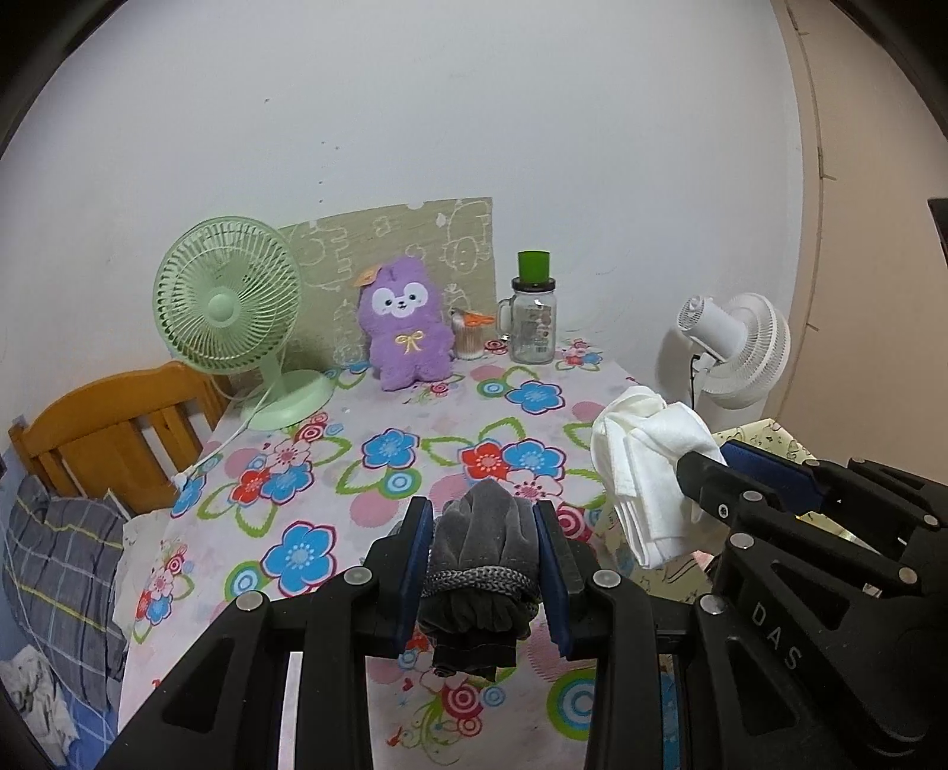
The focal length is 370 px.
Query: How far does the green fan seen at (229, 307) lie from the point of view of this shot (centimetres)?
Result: Roughly 35.3 centimetres
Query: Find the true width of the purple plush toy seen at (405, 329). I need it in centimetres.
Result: Roughly 12.9 centimetres
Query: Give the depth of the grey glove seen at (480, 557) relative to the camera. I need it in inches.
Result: Roughly 3.9 inches
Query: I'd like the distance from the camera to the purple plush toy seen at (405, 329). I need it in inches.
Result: Roughly 21.4 inches
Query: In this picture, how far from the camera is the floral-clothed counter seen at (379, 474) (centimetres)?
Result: Roughly 40.7 centimetres
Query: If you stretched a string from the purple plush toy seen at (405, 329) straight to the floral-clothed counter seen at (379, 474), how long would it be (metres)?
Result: Roughly 0.243 metres
